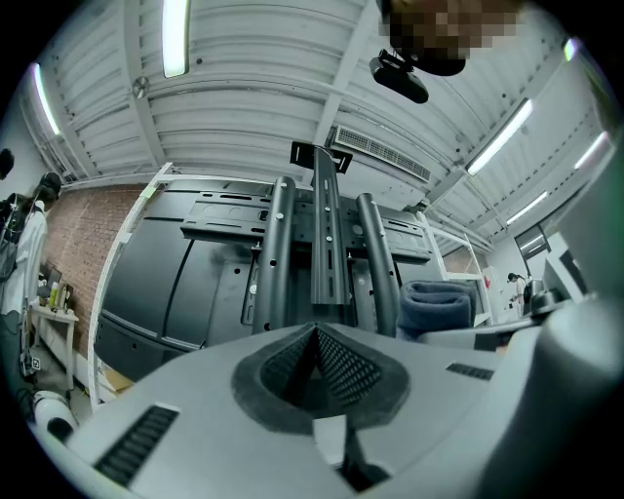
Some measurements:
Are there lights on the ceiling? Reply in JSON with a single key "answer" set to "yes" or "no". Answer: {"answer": "yes"}
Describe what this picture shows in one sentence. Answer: A fisheye view in a workshop-like room shows a grey gripper in front of a black metal stand with upright tubes and a slotted bracket, with a folded dark cloth beside it, a brick wall to the left and a white ribbed ceiling above.
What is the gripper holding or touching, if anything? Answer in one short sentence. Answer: The gripper does not appear to be holding anything.
For this image, determine the depth of the spot at (426, 301). Use cm. Leave out the unit. Answer: 10.9
